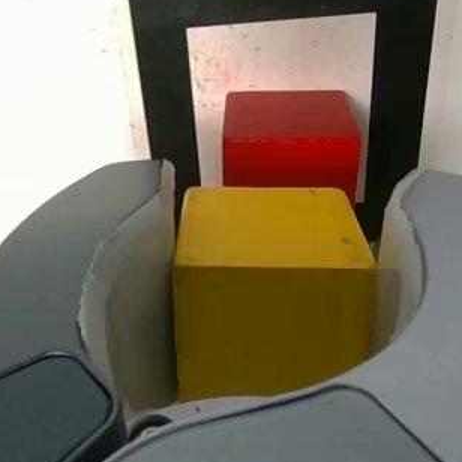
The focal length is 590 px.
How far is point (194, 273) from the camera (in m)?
0.12
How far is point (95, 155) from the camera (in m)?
0.23
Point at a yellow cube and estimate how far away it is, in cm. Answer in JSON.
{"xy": [275, 273], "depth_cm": 11.3}
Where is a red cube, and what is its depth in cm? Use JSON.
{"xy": [288, 138], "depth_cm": 16.9}
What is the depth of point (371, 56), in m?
0.19
